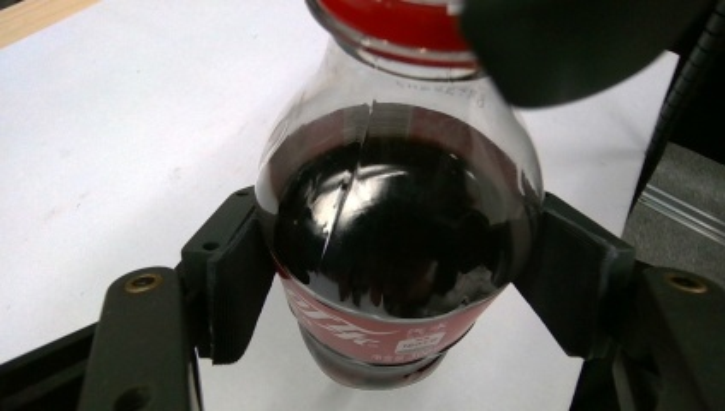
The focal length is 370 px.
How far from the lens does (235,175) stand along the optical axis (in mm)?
258

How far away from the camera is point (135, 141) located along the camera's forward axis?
26.8 centimetres

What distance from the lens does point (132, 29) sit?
1.102 feet

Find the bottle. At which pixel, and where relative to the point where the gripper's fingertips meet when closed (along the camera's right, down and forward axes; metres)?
[399, 249], offset (-0.003, 0.006, -0.040)

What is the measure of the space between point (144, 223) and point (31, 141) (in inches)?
4.59

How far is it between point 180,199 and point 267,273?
17.9 centimetres

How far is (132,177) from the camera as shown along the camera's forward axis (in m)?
0.252

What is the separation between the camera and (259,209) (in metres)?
0.088

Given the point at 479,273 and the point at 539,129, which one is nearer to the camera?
the point at 479,273

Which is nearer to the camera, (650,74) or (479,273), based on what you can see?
(479,273)

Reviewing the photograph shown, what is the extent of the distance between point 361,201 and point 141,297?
42mm

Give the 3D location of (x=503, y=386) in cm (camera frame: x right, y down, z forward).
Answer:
(7.5, 9.6, 19.7)

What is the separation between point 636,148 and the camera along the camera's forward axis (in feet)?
0.961

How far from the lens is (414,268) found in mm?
72

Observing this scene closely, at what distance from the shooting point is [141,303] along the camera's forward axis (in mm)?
62

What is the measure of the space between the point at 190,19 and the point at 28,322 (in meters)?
0.283

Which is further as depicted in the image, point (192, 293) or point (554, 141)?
point (554, 141)

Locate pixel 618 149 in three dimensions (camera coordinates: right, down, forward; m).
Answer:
(0.202, -0.044, 0.291)
